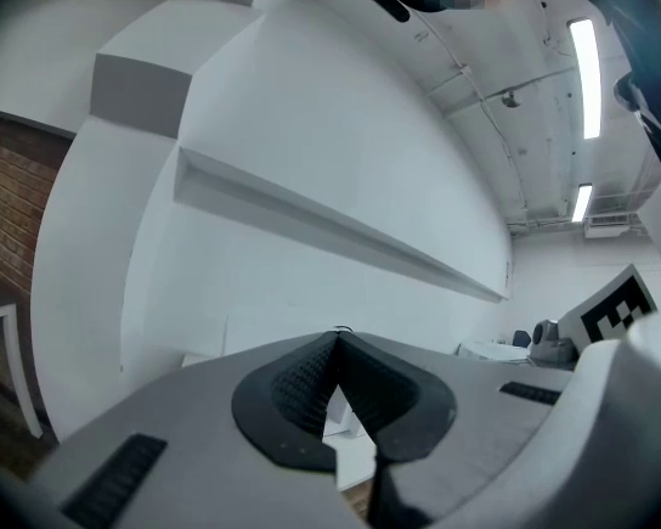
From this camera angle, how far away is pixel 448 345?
1615 mm

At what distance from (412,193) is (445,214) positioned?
45.4 cm

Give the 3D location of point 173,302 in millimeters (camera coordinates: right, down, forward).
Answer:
(-579, 152, 563)

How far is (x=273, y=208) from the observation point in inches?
29.72

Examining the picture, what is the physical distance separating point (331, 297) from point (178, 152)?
0.858 m

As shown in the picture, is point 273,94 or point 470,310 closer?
point 273,94

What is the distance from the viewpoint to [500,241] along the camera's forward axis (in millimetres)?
2400

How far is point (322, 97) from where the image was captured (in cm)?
66.3

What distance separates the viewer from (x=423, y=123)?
113.1 centimetres

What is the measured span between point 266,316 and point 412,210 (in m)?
0.961

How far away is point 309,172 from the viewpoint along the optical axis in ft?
2.153

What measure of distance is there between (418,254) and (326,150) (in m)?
0.863

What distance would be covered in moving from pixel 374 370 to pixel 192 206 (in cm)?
79.6

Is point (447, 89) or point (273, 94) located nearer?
point (273, 94)

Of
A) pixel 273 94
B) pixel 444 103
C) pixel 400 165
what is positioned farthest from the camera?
pixel 444 103

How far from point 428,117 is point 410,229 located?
3.838 feet

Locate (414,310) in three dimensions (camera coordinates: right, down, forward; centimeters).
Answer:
(61.5, 34.9, 126.5)

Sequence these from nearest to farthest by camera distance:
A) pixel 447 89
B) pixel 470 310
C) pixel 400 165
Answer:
pixel 400 165 < pixel 447 89 < pixel 470 310

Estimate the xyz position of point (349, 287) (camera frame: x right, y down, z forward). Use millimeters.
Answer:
(99, 123, 963)

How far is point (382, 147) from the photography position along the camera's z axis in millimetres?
866

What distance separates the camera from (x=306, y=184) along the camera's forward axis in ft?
2.144

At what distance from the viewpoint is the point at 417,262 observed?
49.96 inches
